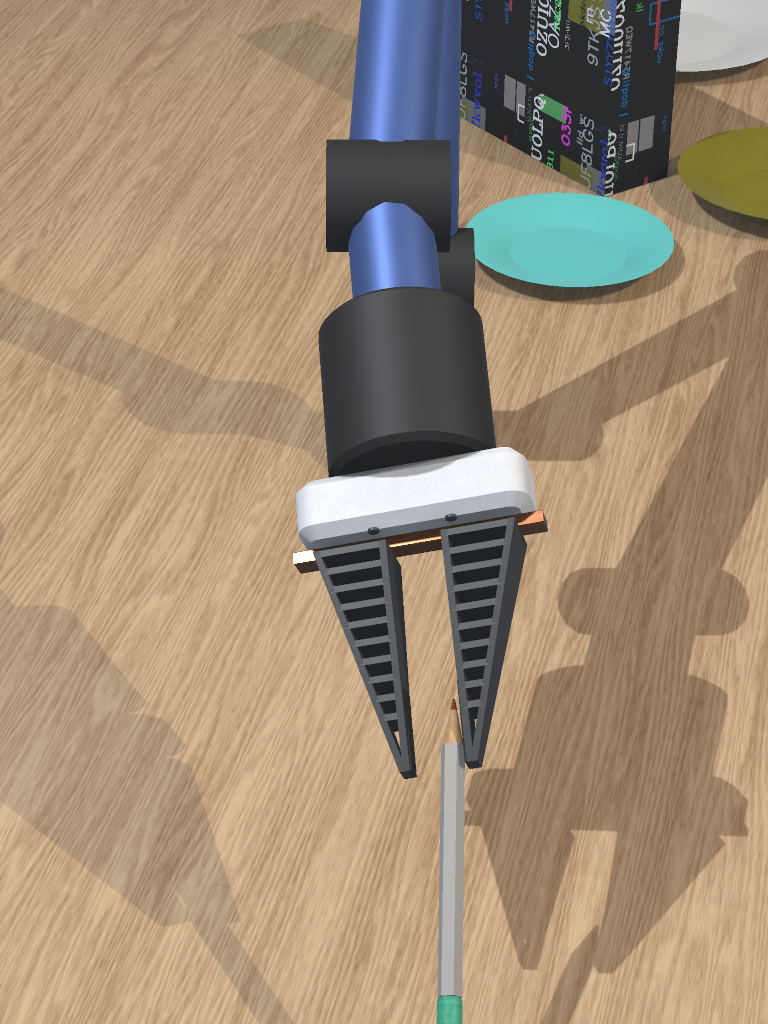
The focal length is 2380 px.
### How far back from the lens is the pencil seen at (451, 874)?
Roughly 0.96 m.

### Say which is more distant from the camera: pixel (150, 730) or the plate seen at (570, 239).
The plate seen at (570, 239).

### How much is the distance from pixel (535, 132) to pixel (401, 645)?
Roughly 0.79 m.

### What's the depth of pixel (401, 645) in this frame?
Roughly 1.01 m.

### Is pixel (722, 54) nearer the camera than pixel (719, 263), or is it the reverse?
Pixel (719, 263).

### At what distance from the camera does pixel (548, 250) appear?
Roughly 1.60 m.

